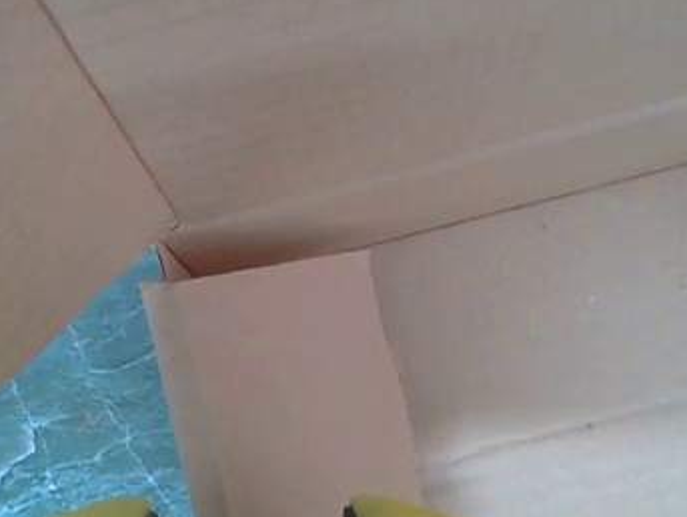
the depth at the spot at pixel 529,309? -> approximately 5.7 in
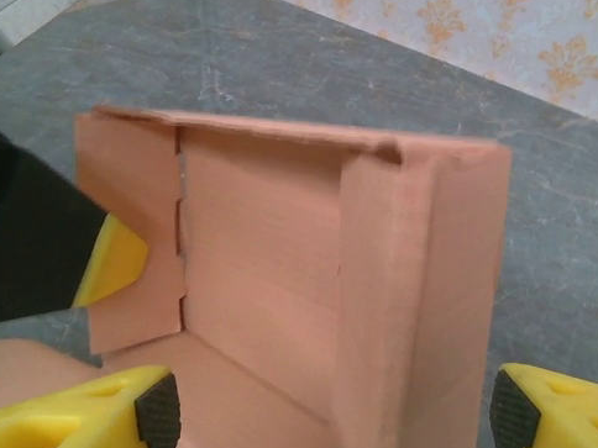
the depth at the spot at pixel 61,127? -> approximately 16.1 in
